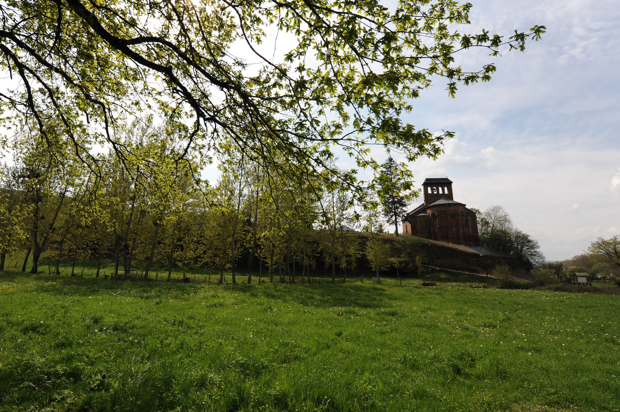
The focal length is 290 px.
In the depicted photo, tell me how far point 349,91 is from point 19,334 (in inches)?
387

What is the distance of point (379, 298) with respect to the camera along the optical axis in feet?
70.8

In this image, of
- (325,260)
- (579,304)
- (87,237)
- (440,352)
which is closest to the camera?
(440,352)

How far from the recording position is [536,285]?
41.3 metres

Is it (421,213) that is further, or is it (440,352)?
(421,213)

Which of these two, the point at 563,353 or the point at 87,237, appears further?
the point at 87,237

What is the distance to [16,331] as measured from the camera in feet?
23.8

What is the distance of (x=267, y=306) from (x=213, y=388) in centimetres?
987

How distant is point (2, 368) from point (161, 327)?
414cm

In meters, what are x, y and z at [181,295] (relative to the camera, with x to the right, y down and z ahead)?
(-7.36, 5.04, 16.50)

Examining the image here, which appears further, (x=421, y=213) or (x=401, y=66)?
(x=421, y=213)

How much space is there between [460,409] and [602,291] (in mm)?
43246

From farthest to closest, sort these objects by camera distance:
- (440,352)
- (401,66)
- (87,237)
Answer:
(87,237)
(440,352)
(401,66)

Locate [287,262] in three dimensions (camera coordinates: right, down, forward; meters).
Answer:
(-2.63, 6.18, 33.15)

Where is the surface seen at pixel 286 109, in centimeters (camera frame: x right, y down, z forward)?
(-50, -201, 599)

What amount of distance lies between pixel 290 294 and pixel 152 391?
642 inches

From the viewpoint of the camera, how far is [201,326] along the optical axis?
988cm

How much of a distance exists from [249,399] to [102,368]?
3053mm

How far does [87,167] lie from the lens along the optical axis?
9.86 m

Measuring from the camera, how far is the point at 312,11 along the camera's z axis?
5.06 m

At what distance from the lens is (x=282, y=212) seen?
20.5 ft

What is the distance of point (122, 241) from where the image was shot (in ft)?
95.4

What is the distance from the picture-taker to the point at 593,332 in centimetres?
1422
